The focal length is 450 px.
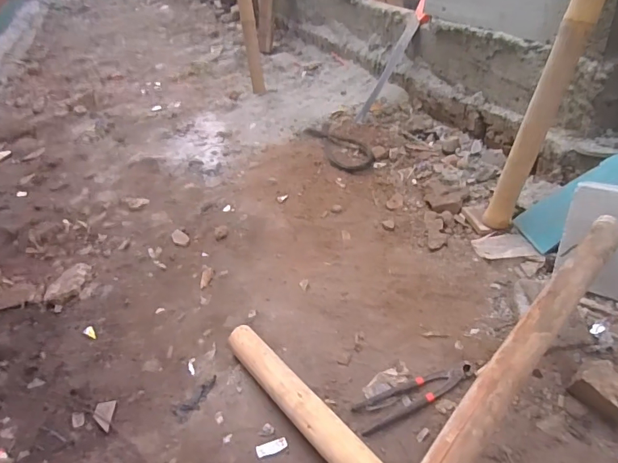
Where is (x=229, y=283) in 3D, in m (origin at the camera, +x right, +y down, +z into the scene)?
(-0.188, 0.124, 1.066)

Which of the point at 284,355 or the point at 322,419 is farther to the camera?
the point at 284,355

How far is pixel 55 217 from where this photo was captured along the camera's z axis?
1.334 m

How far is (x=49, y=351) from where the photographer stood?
3.125 ft

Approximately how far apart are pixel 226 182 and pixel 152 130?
588mm

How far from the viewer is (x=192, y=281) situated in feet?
3.550

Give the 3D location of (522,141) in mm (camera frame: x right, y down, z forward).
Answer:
(436, -184, 924)

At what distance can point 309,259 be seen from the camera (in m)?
1.082

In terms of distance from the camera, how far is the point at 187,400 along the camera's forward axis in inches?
32.67

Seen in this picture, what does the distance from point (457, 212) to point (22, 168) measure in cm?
146.3

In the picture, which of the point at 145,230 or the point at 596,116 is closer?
the point at 596,116

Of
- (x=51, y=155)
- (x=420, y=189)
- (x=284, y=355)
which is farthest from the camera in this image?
(x=51, y=155)

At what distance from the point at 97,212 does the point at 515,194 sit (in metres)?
1.138

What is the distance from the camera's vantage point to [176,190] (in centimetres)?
141.5

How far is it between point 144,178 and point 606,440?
1.362 metres

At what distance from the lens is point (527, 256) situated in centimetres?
92.4

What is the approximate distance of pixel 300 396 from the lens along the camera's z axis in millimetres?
747

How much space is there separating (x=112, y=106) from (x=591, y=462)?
6.899 ft

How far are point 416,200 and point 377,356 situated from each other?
46.7 centimetres

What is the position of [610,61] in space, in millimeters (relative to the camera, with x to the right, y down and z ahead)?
(628, -354, 941)

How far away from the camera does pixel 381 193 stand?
1.208 metres

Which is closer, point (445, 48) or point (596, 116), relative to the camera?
point (596, 116)

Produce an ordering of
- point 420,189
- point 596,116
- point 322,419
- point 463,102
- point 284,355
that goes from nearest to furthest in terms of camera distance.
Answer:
1. point 322,419
2. point 284,355
3. point 596,116
4. point 420,189
5. point 463,102
